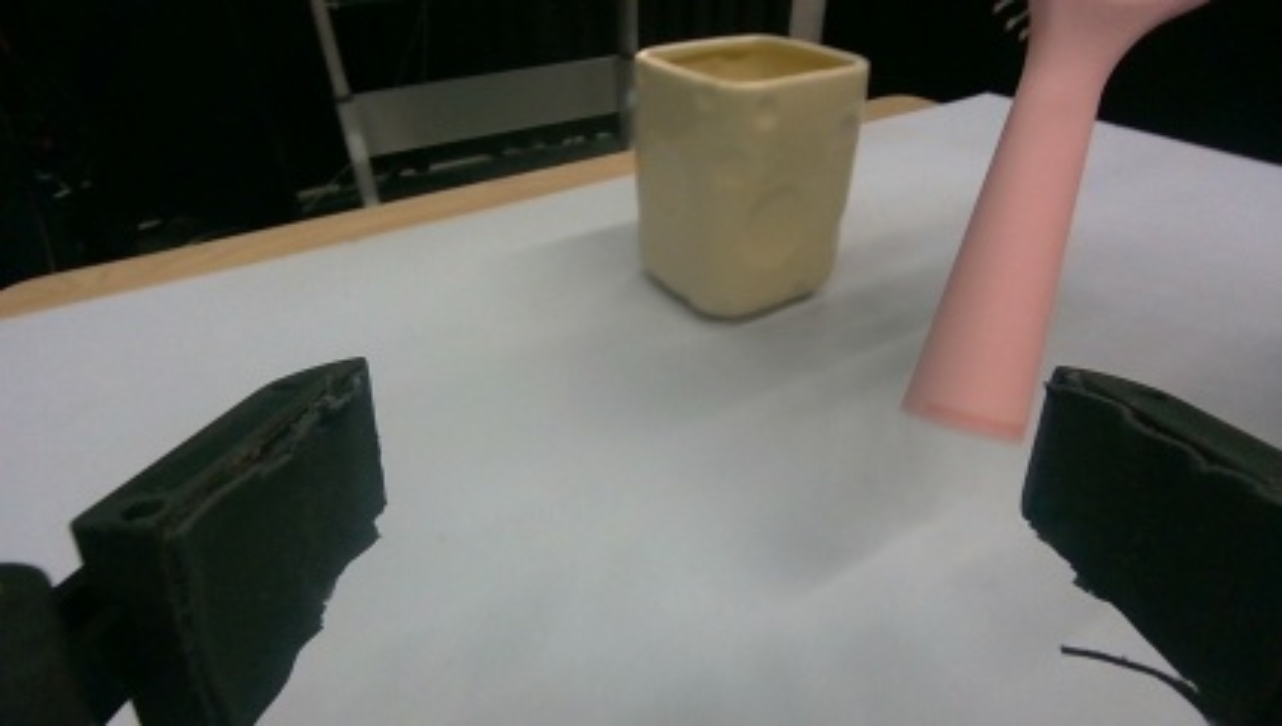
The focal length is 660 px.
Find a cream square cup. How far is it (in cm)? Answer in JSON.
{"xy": [751, 98], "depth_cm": 25.3}
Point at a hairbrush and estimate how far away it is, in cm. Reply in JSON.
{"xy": [972, 385], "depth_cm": 14.3}
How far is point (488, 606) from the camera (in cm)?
19.8
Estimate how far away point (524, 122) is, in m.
1.763
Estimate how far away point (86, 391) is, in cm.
28.2
